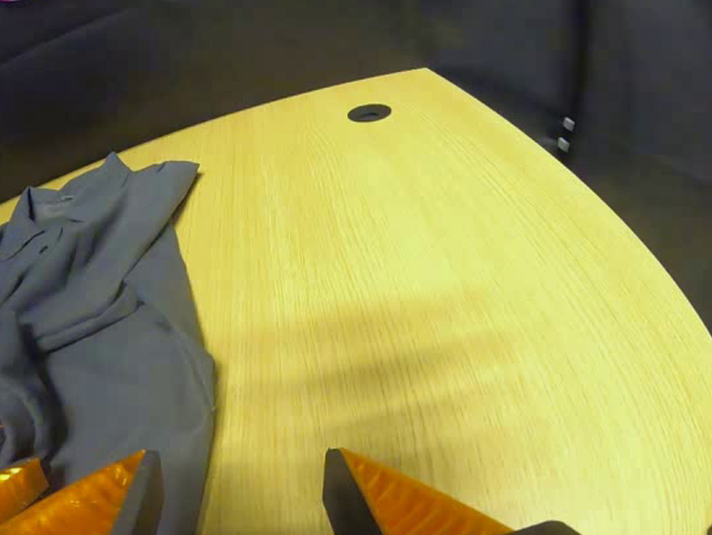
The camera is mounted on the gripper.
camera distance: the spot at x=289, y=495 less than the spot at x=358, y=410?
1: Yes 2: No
1

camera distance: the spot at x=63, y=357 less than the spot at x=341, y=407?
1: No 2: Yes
1

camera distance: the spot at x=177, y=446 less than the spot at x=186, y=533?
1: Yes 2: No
2

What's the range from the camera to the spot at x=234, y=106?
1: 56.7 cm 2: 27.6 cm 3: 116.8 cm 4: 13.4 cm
1

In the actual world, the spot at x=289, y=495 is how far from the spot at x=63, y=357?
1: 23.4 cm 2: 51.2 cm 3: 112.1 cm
1

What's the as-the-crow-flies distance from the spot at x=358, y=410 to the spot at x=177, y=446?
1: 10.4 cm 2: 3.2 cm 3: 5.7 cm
1

